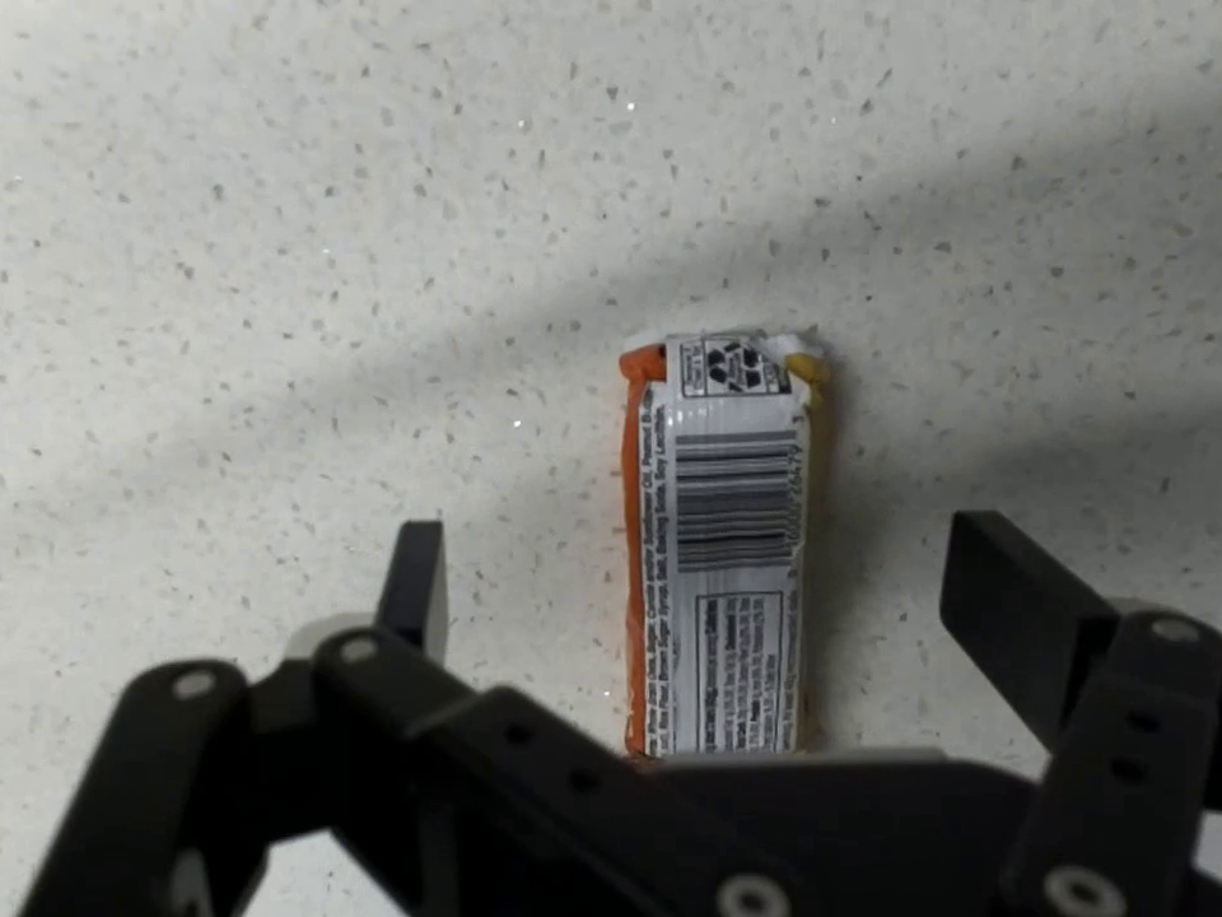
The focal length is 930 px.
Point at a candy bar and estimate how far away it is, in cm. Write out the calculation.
Location: (733, 511)
Edges: (629, 543), (806, 543)
Apparent span = 806 - 629 = 177 px
True span ≈ 3.8 cm
Depth = focal length · true span / apparent span = 930 · 3.8 / 177 = 20.0 cm
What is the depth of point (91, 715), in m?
0.27
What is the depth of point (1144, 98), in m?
0.18
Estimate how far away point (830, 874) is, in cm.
8.0
